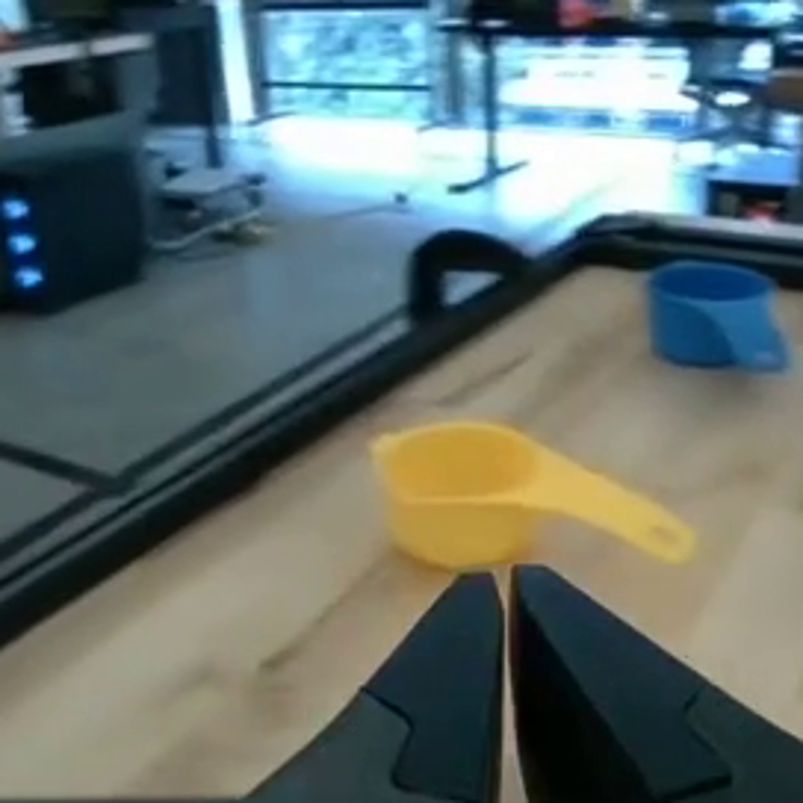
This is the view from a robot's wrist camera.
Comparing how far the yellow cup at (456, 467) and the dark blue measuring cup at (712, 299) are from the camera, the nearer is the yellow cup.
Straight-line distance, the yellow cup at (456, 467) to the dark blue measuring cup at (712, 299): 22 centimetres.
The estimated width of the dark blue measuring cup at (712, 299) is 8 centimetres.
